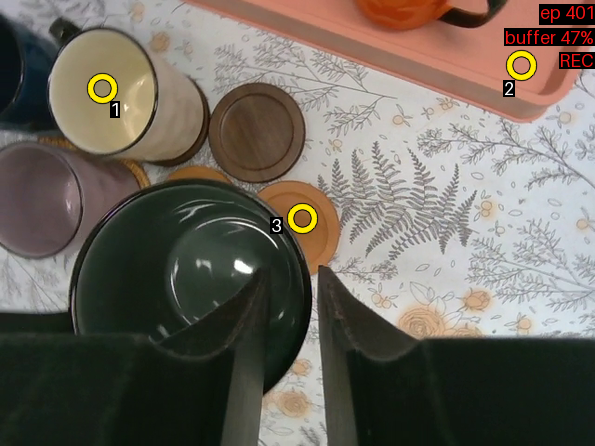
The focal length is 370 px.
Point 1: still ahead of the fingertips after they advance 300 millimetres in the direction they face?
no
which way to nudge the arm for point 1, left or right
left
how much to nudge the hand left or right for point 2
right by 177 millimetres
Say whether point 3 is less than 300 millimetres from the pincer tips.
yes
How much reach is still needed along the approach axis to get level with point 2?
201 millimetres
